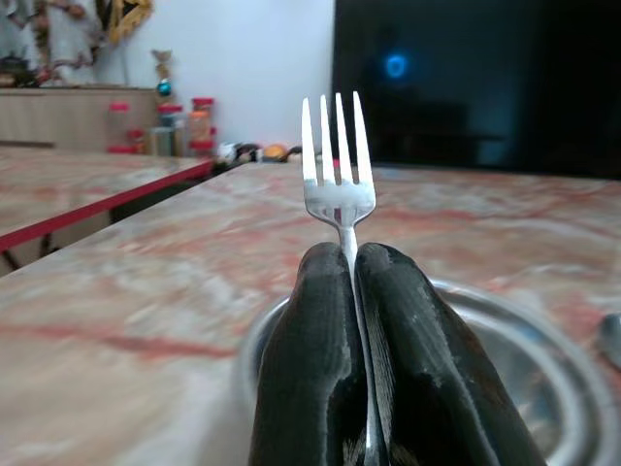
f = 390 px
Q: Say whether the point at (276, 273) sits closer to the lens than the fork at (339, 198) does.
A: No
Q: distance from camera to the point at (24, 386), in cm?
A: I'd estimate 23 cm.
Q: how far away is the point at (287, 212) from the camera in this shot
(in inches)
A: I'd say 23 in.
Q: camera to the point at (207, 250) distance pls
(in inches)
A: The camera is 17 in from the point at (207, 250).
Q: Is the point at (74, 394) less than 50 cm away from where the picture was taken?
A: Yes
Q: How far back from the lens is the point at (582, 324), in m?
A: Estimated at 0.30 m.
